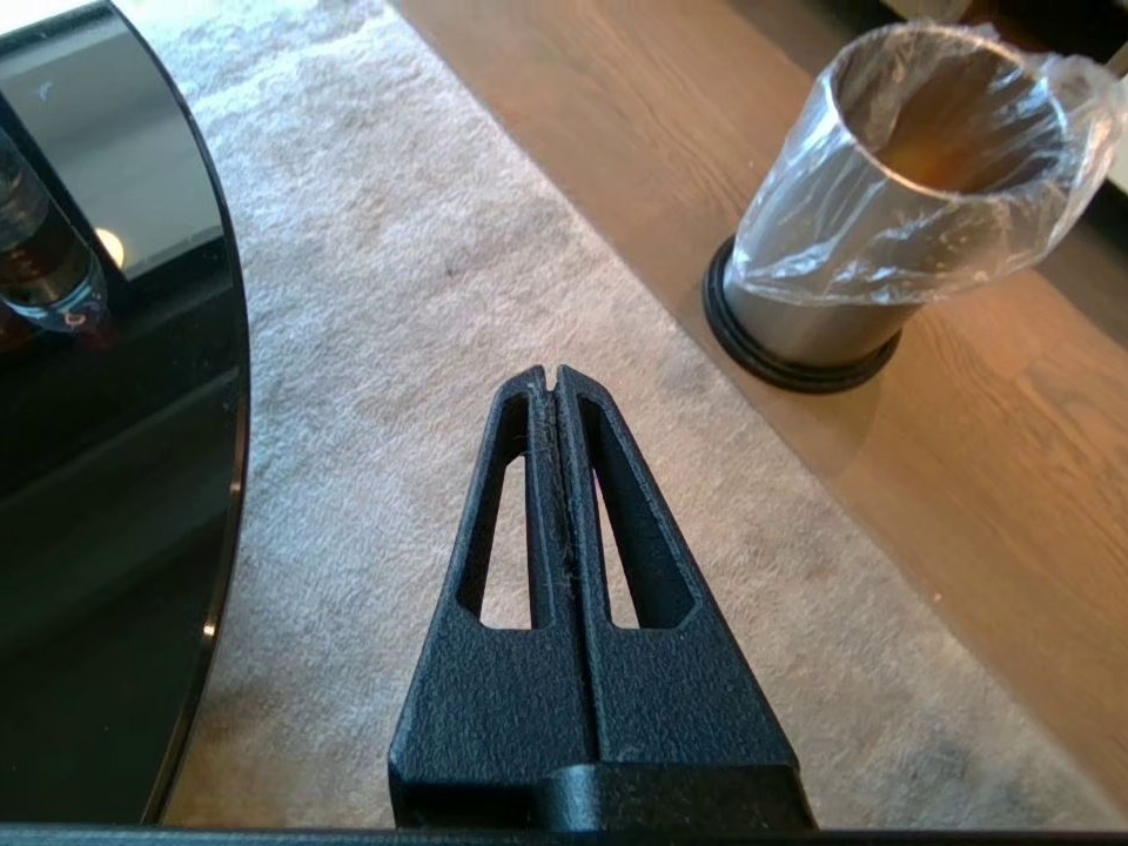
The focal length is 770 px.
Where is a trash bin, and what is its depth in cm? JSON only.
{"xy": [987, 168], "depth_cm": 67.6}
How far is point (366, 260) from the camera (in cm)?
91.0
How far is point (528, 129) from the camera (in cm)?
101.3
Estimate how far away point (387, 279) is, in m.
0.900
